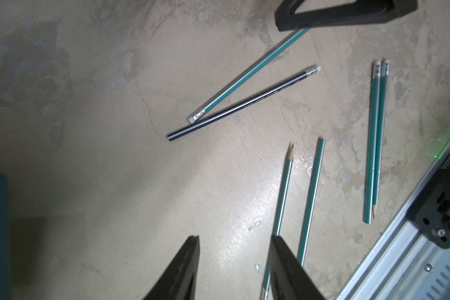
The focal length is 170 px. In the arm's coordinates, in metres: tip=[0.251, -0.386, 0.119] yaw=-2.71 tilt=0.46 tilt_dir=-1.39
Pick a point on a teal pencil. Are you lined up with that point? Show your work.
Teal pencil: at (245, 76)
Going straight down, the gripper lands at: (227, 195)
Error right in the image ≈ 0.019 m
Error up in the image ≈ 0.123 m
Image right, in the arm's axes = (cos(yaw), sin(yaw)) = (cos(-2.71), sin(-2.71)) = (-0.908, -0.418)
Image up, in the arm's axes = (-sin(yaw), cos(yaw)) = (0.418, -0.908)
Move = error right × image right + error up × image up = 0.019 × (-0.908, -0.418) + 0.123 × (0.418, -0.908) = (0.034, -0.120) m
Goal = tip + move = (0.251, -0.386) + (0.034, -0.120) = (0.285, -0.506) m
Distance to move = √(0.034² + (-0.120)²) = 0.125 m
Lined up (within 0.02 m)? 0.125 ≥ 0.02, so no
